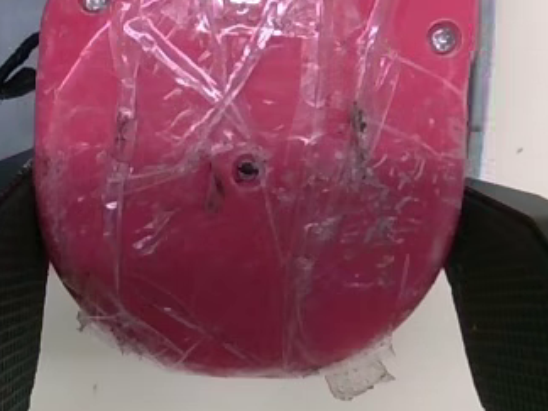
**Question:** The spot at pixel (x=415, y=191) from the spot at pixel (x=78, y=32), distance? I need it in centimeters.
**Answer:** 4.7 centimetres

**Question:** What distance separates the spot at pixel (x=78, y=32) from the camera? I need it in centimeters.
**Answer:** 8.0 centimetres

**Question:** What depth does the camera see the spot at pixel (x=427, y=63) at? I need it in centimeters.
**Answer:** 8.6 centimetres

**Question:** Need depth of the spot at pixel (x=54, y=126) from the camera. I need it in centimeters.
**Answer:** 8.0 centimetres

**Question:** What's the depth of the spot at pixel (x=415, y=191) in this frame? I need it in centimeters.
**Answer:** 8.7 centimetres

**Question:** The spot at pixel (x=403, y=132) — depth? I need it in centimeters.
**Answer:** 8.6 centimetres

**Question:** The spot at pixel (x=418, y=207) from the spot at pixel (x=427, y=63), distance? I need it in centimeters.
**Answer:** 1.9 centimetres

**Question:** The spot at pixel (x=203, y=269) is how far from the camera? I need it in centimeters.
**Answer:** 8.4 centimetres

